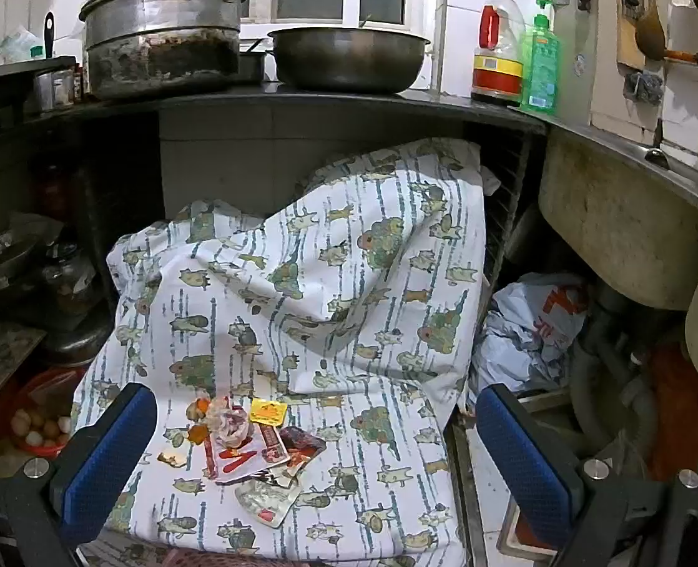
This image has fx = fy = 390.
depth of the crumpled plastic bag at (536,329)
25.4 in
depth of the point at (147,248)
25.9 in
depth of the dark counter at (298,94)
17.7 in
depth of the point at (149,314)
18.7 in
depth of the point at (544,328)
25.0 in
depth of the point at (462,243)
22.1 in
